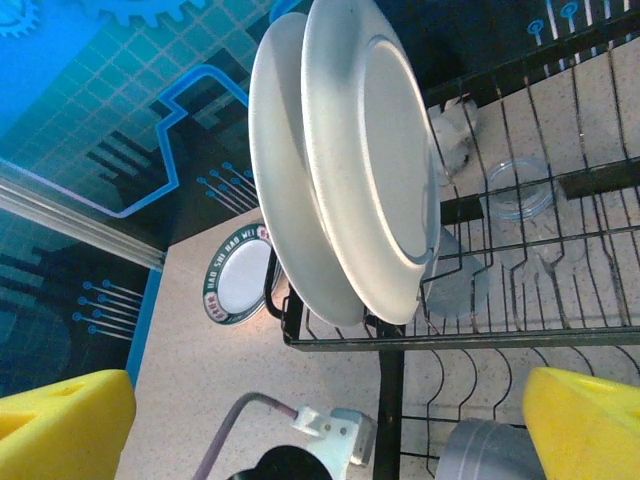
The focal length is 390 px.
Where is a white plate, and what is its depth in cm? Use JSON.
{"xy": [312, 267], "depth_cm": 20.6}
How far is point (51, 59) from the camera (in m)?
0.546
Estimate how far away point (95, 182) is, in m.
0.778
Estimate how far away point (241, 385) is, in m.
0.646
